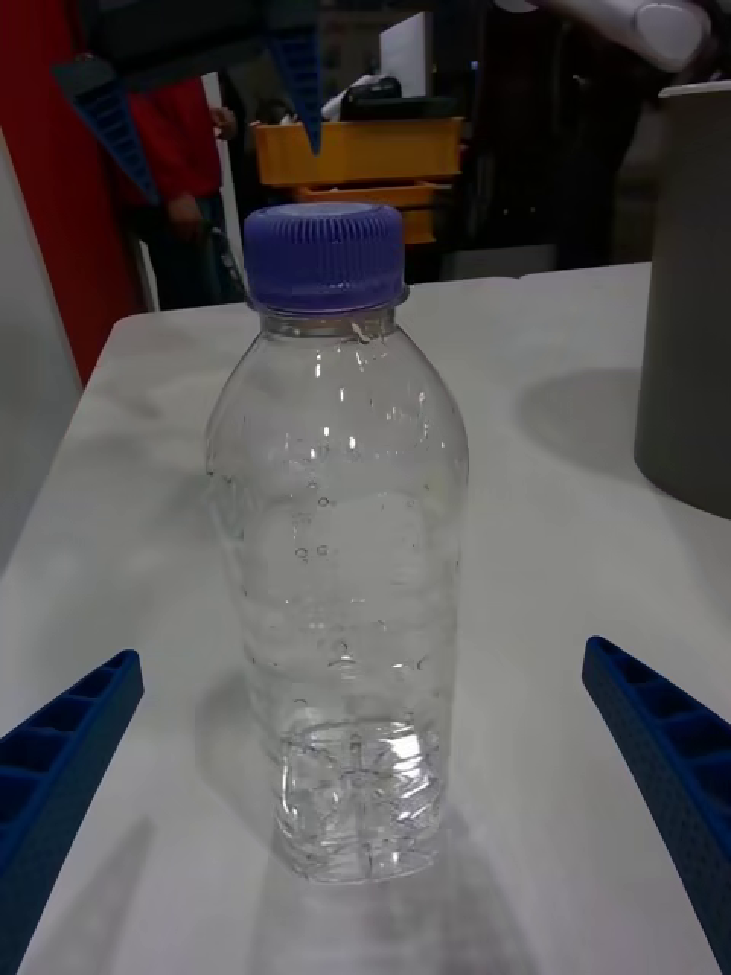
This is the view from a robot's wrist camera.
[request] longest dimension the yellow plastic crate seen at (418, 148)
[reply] 44.2 centimetres end to end.
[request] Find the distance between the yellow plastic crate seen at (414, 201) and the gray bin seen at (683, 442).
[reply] 102.5 centimetres or so.
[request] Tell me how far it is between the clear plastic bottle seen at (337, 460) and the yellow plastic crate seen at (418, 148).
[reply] ~140.5 centimetres
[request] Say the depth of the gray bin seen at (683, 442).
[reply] Around 36.8 centimetres.
